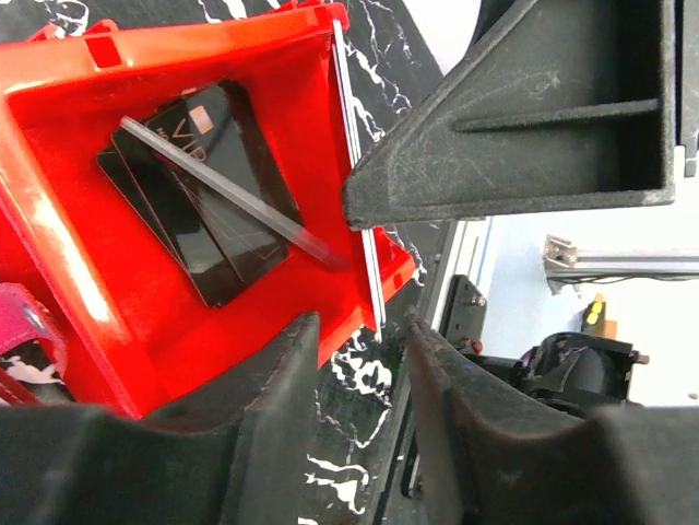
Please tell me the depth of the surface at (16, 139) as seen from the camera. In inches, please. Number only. 4.0
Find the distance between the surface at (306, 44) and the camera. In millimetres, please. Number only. 194
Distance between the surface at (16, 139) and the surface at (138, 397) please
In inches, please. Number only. 2.6
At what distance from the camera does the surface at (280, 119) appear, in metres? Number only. 0.250
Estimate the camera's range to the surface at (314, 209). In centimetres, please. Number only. 26.4
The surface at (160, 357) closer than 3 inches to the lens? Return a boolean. False
